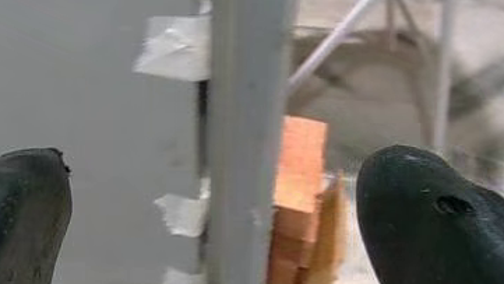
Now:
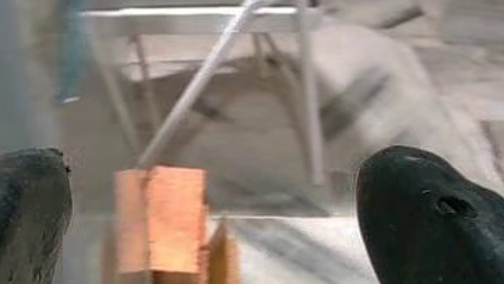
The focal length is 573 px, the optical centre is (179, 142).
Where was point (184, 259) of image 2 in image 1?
[300, 199]
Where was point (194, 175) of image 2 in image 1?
[317, 127]
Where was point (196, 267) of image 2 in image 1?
[309, 208]
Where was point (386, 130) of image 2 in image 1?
out of view
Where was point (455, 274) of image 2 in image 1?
on the gripper
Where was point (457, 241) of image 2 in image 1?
on the gripper
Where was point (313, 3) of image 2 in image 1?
out of view
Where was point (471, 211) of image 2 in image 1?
on the gripper
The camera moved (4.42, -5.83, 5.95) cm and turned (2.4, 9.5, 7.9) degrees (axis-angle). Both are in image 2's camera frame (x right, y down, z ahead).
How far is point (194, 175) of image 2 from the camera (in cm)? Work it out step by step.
Match in image 1: (317, 127)
Lens distortion: small
Corrected for the turn = (317, 127) rotated by (-2.4, -9.5, -7.9) degrees = (218, 139)
Disparity in y = 139 - 175 = -36 px
Pixels from centre = 139 - 142 = -3 px
Depth = (focal length * move down - pixels from centre * move ahead) / disparity = (573 * (-5.83) - (-3) * 5.95) / (-36) = (-3340.59 - (-17.85)) / (-36) = -3322.74 / (-36) = 92.3 cm
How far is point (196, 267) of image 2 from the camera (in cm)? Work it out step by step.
Match in image 1: (309, 208)
Lens distortion: small
Corrected for the turn = (309, 208) rotated by (-2.4, -9.5, -7.9) degrees = (222, 219)
Disparity in y = 219 - 267 = -48 px
Pixels from centre = 219 - 142 = 77 px
Depth = (focal length * move down - pixels from centre * move ahead) / disparity = (573 * (-5.83) - 77 * 5.95) / (-48) = (-3340.59 - 458.15) / (-48) = -3798.74 / (-48) = 79.1 cm
